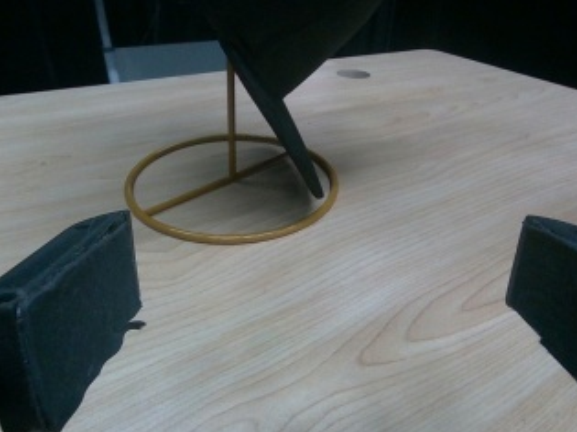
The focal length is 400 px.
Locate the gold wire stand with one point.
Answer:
(233, 141)

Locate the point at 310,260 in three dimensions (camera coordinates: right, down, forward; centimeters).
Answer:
(1.3, 2.7, 23.7)

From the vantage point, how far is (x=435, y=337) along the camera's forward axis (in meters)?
0.192

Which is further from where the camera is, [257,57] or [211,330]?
[257,57]

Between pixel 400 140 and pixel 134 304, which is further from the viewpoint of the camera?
pixel 400 140

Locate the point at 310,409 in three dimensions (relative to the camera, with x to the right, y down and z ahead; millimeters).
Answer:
(9, 79, 161)

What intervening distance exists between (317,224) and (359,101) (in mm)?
267

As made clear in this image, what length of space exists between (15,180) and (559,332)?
0.351 meters

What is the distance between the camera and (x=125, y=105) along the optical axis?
44.9cm

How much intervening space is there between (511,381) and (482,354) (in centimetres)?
1.6

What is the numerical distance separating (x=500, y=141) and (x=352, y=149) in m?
0.154

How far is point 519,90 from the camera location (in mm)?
550

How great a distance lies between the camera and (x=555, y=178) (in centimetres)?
33.4

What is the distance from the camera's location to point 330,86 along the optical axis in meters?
0.531

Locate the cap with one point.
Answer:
(292, 32)

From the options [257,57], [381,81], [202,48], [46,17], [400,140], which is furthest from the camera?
[202,48]

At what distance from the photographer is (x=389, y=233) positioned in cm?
26.1

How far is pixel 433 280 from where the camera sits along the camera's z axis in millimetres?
225

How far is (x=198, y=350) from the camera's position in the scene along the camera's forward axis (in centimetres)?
18.2
